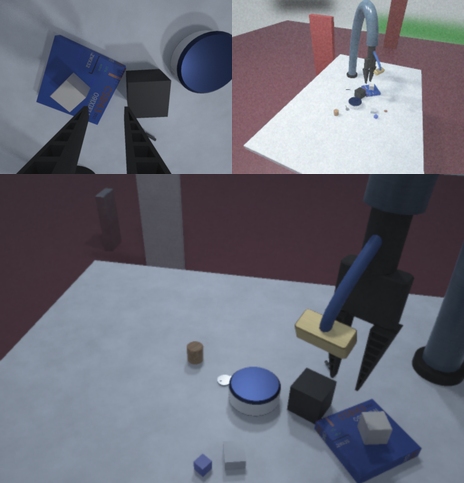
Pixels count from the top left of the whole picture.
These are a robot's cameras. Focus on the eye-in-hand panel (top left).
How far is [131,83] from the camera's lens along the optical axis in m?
0.17

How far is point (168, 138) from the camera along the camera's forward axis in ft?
0.90

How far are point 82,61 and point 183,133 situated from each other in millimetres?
230

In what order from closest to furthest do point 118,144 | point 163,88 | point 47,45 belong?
point 163,88
point 47,45
point 118,144

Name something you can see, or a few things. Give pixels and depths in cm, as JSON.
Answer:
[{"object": "bolt", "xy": [150, 136], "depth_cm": 26.5}, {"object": "block", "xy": [71, 92], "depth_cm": 18.0}, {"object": "can", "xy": [206, 61], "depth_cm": 17.9}, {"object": "box", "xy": [87, 69], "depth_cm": 20.2}]

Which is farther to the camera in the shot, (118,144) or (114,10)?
(118,144)

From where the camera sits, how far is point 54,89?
0.704 ft

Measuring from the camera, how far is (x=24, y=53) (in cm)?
21.4

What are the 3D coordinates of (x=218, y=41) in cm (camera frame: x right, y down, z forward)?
(12.6, -5.6, 17.0)

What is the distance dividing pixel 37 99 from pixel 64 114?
55mm

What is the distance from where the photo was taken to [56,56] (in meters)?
0.20

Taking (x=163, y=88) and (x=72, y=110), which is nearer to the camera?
(x=163, y=88)

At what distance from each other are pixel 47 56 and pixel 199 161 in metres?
0.36

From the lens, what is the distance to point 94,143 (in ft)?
0.93

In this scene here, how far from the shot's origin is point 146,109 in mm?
188

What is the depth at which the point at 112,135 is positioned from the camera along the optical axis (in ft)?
0.90

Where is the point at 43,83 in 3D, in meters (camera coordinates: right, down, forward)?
(-0.109, -0.005, 0.211)

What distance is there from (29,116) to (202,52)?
11.76 inches
